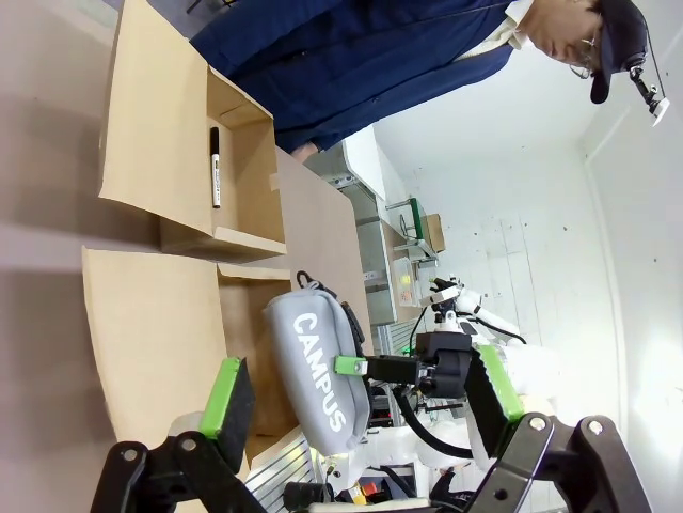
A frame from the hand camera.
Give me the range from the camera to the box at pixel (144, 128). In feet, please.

1.0

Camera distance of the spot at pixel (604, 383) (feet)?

8.7

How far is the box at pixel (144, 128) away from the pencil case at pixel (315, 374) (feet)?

1.1

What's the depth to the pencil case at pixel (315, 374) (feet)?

1.5

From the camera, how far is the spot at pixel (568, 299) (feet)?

9.5

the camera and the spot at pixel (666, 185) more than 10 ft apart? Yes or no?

No.

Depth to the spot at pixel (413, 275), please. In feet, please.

7.9

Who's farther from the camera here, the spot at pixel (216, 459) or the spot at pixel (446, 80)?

spot at pixel (446, 80)

